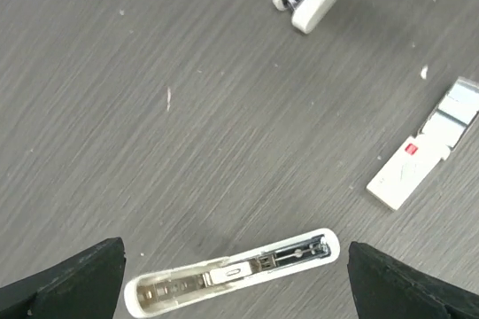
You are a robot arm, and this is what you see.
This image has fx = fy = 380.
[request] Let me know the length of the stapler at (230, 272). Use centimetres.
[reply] 17.7 centimetres
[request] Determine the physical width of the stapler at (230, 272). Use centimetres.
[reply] 2.9 centimetres
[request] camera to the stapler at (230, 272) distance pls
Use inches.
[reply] 12.2 inches
